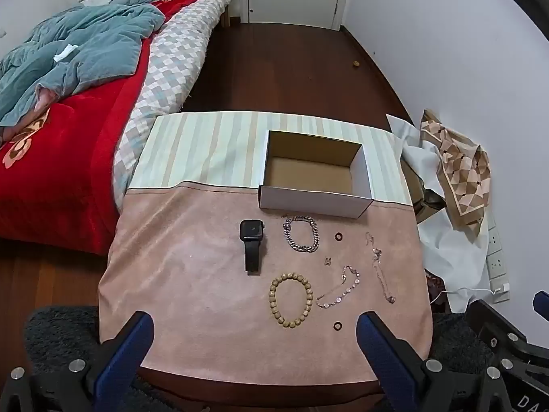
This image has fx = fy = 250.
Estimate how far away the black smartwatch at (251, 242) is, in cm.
37.3
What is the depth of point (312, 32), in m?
1.551
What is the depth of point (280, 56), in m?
1.340
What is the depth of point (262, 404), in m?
0.311
